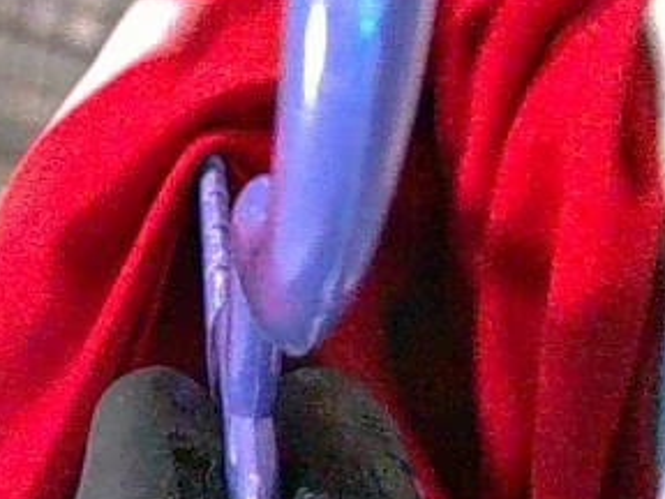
**What is the distance between the camera and pixel (638, 398)?
A. 24 centimeters
B. 14 centimeters**
B

**Is pixel (227, 114) in front of pixel (382, 456), as seen from the camera?
A. Yes
B. No**
B

**Please identify which of pixel (613, 317) and pixel (139, 347) is nearest the camera.
A. pixel (613, 317)
B. pixel (139, 347)**
B

**Estimate the camera's range to pixel (359, 149).
A. 3 centimeters
B. 1 centimeter
C. 12 centimeters
D. 6 centimeters**
D

**Estimate the camera's range to pixel (596, 361).
A. 30 centimeters
B. 14 centimeters
C. 66 centimeters
D. 6 centimeters**
B

